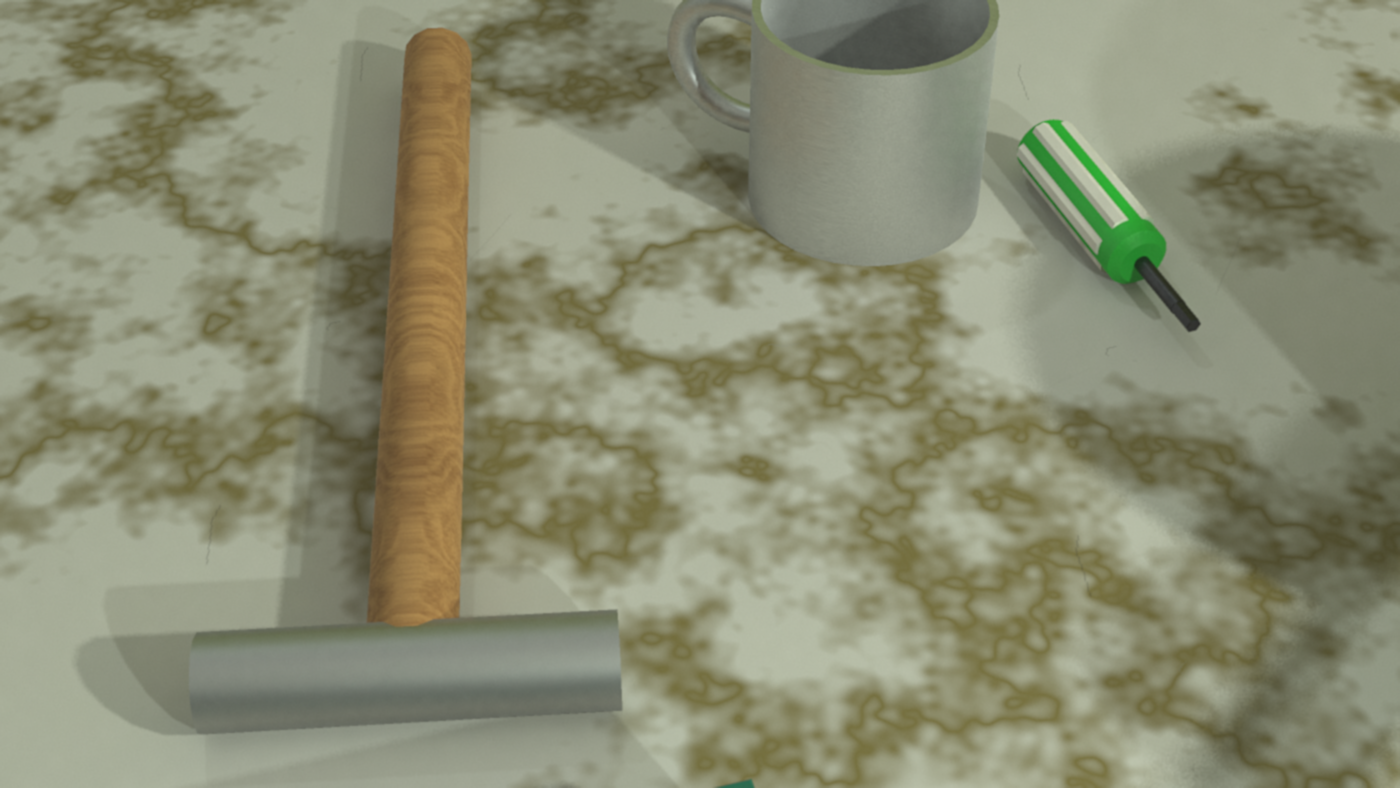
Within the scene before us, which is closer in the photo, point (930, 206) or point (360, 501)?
point (360, 501)

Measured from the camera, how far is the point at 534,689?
0.523 metres

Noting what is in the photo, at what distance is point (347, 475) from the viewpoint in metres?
0.608

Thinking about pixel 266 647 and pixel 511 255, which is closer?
pixel 266 647

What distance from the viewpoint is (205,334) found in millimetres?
657

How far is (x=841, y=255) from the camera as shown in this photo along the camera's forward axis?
2.238 feet

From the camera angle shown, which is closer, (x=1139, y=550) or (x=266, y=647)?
(x=266, y=647)

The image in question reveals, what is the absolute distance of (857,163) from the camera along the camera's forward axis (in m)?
0.656

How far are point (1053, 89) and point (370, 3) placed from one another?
272mm

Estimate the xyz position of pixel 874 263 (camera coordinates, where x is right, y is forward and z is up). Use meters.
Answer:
(0.059, 0.683, 0.044)

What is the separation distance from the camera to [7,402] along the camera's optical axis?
0.633 m

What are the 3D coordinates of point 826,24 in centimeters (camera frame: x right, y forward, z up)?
(4.4, 70.8, 12.9)

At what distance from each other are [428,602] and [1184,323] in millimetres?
260

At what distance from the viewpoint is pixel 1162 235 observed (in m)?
0.666

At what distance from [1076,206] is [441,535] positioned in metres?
0.254

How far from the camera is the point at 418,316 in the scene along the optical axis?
0.624 metres
